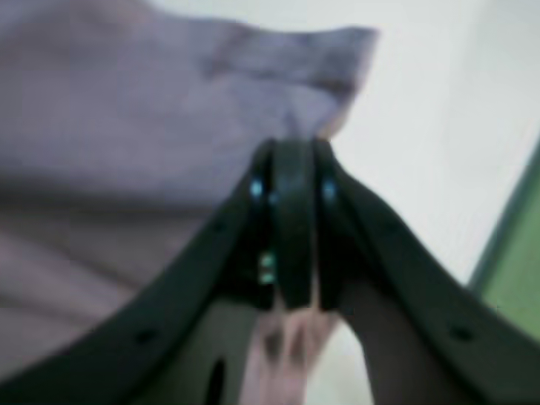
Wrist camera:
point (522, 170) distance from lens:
25.9 centimetres
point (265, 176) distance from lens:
10.0 centimetres
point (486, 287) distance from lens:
27.1 centimetres
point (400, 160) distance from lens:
23.6 centimetres
